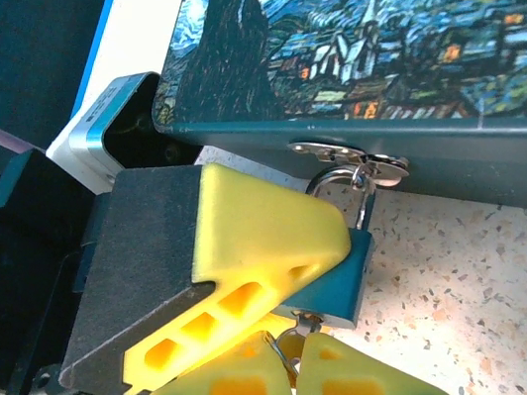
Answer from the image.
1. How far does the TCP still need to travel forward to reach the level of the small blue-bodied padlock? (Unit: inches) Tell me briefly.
0.3 inches.
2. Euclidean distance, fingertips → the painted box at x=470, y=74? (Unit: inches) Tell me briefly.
Distance is 2.8 inches.
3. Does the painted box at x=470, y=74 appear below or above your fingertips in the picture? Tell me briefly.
The painted box at x=470, y=74 appears above the fingertips in the picture.
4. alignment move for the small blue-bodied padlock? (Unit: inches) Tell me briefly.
Move 0.3 inches to the right and 0.5 inches up.
